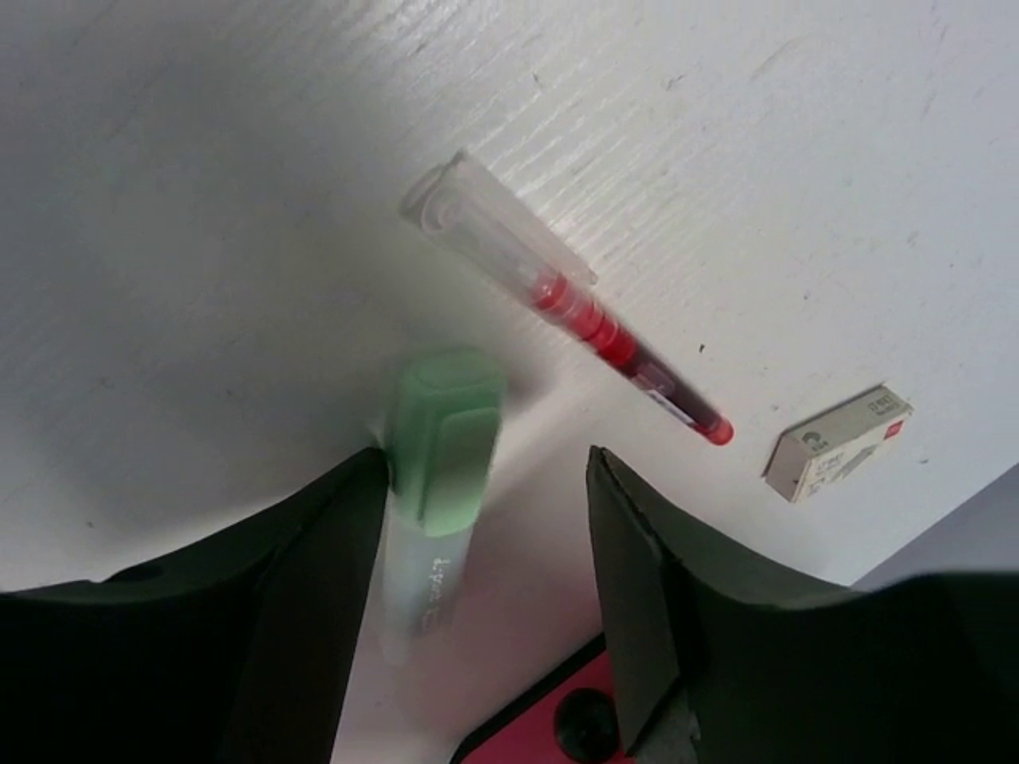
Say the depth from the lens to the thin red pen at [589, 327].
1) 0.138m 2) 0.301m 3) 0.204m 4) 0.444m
1
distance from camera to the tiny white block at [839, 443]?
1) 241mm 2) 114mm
1
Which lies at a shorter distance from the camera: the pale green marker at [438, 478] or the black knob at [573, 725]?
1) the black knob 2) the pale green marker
2
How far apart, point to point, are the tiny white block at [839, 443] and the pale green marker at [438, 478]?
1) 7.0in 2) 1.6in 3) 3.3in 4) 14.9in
1
